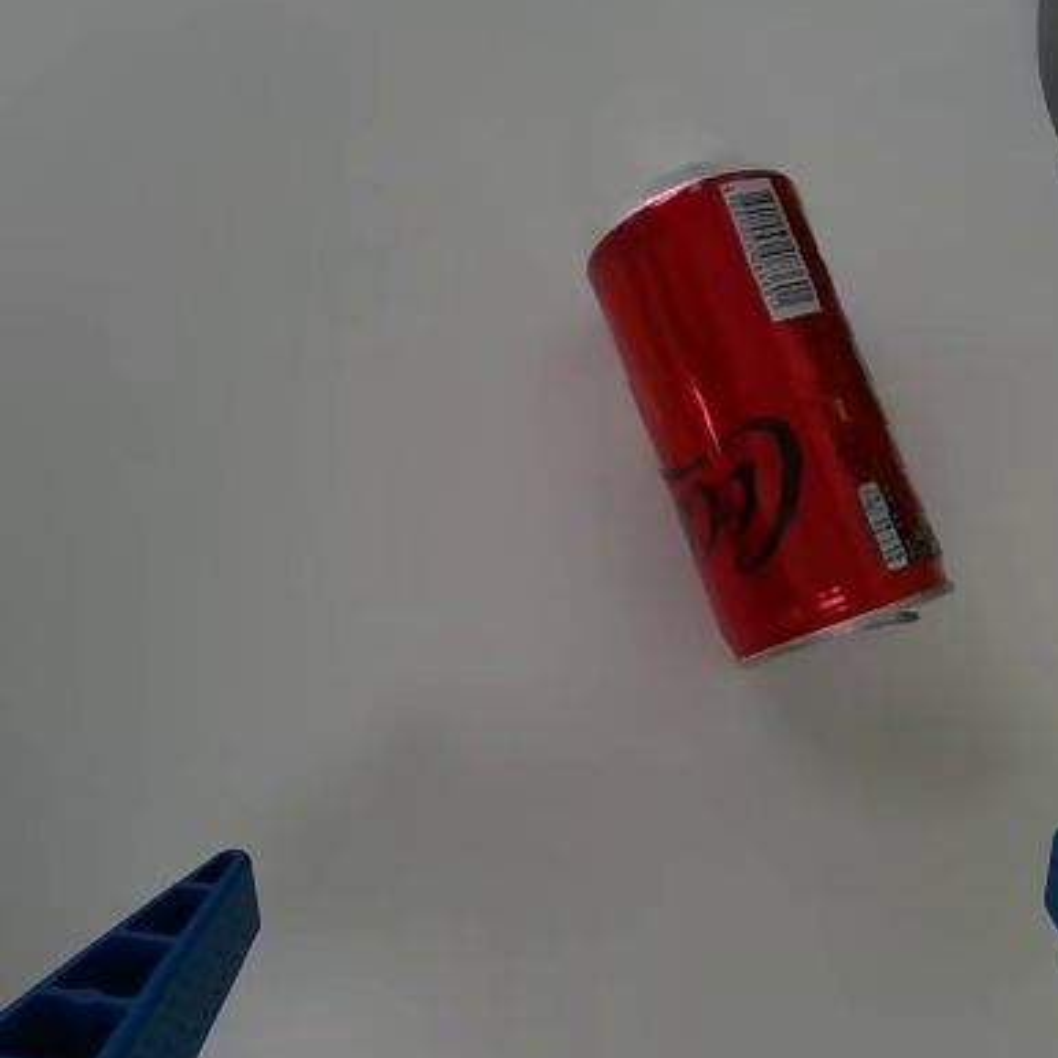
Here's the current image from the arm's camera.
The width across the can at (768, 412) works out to five centimetres.
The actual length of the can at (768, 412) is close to ten centimetres.
